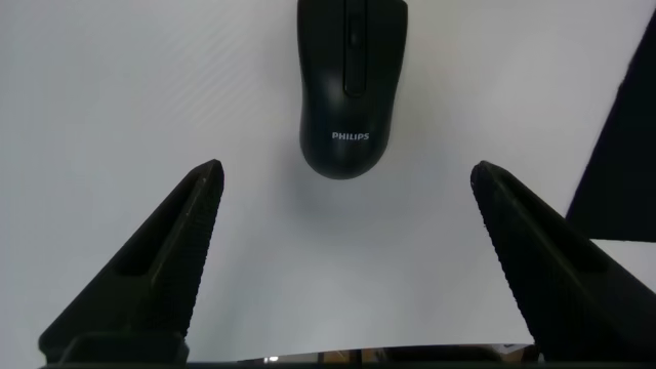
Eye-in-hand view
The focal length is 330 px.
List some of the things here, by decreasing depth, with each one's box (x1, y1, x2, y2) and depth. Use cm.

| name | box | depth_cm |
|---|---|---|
| black mouse pad | [567, 15, 656, 242] | 24.7 |
| black computer mouse | [297, 0, 408, 179] | 16.7 |

